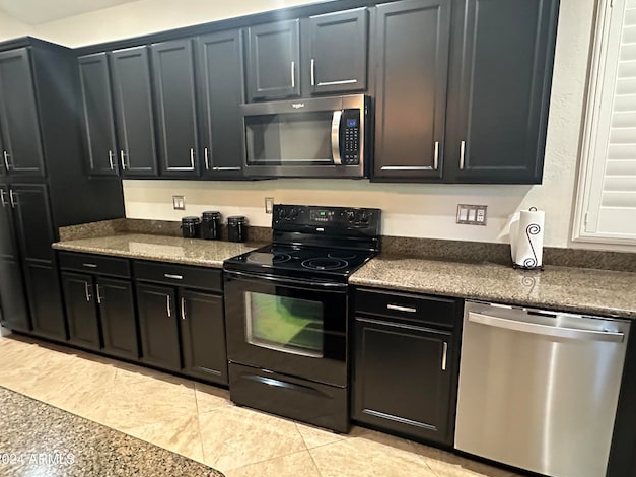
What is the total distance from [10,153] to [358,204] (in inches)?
110

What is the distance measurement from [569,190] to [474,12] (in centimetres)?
107

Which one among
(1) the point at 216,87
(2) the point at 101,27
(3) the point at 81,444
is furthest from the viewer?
(2) the point at 101,27

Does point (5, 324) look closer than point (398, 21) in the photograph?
No

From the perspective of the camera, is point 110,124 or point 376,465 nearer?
point 376,465

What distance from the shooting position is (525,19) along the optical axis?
1792 millimetres

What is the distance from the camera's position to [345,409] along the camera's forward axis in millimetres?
2140

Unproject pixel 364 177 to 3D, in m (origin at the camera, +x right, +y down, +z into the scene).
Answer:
(0.27, -0.36, 2.20)

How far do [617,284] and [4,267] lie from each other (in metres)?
4.44

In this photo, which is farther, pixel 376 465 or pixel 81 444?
pixel 376 465

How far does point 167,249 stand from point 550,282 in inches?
95.7

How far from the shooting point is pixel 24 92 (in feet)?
9.32

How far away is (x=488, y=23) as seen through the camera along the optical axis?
1854 millimetres

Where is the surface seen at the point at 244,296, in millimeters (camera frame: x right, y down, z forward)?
(-443, 353, 2291)

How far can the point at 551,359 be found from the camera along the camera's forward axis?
5.58 ft

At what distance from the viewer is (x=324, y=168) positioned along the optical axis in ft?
7.25

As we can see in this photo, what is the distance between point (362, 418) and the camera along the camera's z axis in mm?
2154

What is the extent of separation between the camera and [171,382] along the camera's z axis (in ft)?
8.94

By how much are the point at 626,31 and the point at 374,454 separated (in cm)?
248

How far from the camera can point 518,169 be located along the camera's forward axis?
6.34ft

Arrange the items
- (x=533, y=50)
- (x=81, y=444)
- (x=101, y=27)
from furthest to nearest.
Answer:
(x=101, y=27) → (x=533, y=50) → (x=81, y=444)

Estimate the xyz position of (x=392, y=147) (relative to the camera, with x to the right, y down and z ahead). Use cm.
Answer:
(42, -52, 215)

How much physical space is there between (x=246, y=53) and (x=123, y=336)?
2.21 m
